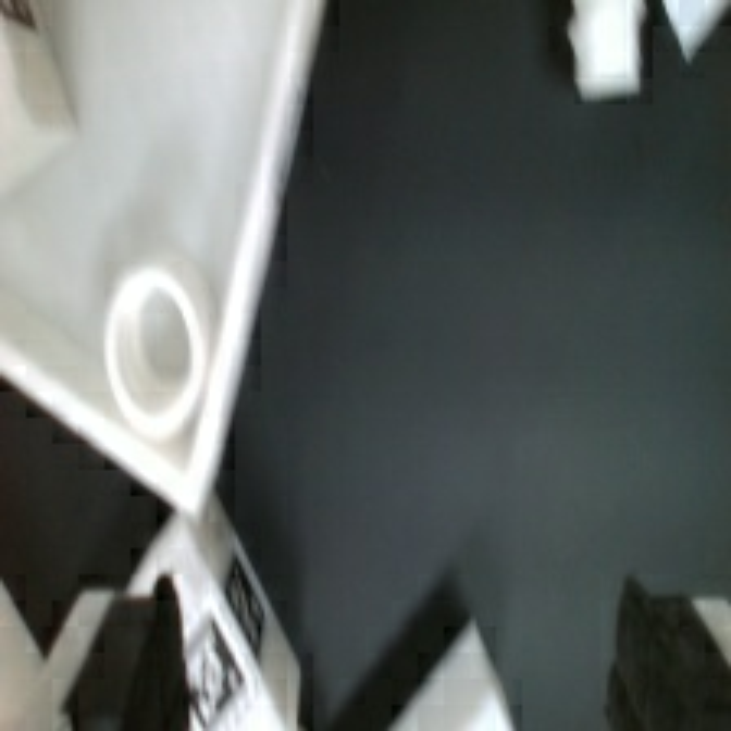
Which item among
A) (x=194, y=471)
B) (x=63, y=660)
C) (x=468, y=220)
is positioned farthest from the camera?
(x=468, y=220)

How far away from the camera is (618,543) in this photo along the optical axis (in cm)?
22.7

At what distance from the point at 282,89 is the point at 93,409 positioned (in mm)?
90

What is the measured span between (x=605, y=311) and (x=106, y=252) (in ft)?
0.658

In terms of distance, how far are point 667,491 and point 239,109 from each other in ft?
0.659

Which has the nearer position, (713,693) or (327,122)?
(713,693)

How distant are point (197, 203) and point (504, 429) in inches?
5.30

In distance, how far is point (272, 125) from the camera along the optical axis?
0.169m

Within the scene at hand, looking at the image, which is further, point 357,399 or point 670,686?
point 357,399

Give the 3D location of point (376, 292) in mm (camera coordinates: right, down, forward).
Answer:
(3, -15, 209)

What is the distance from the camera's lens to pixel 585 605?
0.230 metres

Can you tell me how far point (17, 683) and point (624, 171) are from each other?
269mm

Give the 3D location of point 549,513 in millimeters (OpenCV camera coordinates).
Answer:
(78, 38, 224)

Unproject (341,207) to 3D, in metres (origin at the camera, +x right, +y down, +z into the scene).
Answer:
(-0.012, -0.034, 0.204)

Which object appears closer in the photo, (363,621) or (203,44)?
(203,44)

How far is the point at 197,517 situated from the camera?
18.6 cm

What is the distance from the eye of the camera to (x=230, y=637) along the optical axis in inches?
7.51

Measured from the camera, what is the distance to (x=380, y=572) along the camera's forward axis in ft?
0.731

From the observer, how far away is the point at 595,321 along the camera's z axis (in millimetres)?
215

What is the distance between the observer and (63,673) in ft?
0.225

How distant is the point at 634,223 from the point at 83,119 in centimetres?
21.7

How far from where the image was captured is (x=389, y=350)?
0.695 ft

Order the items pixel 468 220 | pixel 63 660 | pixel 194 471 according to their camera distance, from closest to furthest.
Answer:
pixel 63 660 → pixel 194 471 → pixel 468 220
